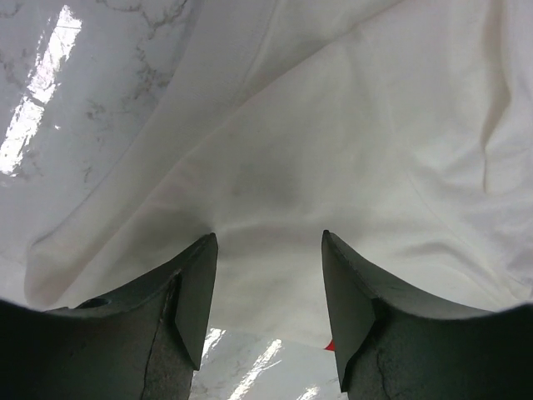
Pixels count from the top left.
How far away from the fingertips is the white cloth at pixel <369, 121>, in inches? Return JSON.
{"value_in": 3.0}
